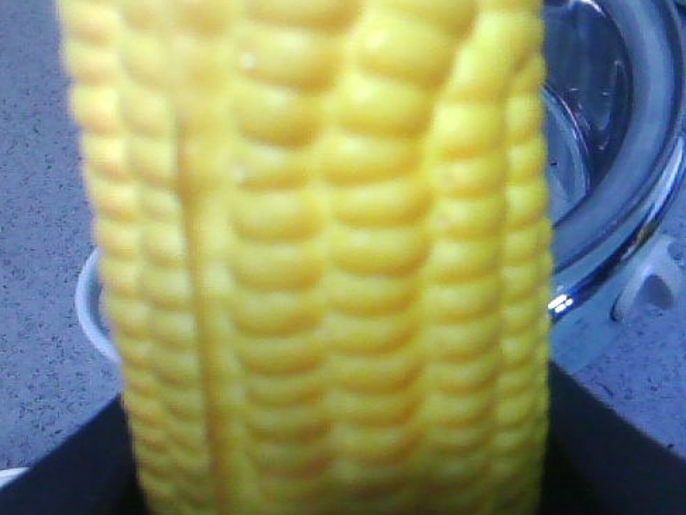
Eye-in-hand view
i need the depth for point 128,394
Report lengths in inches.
The depth is 3.2 inches.
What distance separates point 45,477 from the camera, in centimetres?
It's 7.7 centimetres away.
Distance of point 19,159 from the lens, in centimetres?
Its depth is about 44.3 centimetres.
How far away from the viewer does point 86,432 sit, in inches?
Around 3.5 inches.
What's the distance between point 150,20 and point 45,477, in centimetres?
Around 4.9 centimetres, point to point.
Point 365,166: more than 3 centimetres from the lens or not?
Yep
